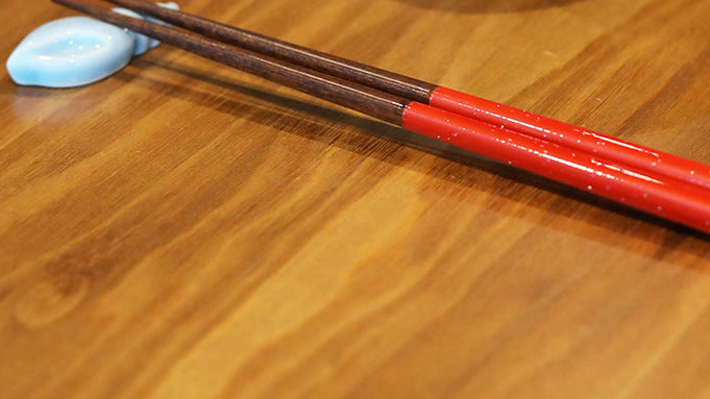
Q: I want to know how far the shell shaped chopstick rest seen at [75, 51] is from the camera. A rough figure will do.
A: approximately 21 inches
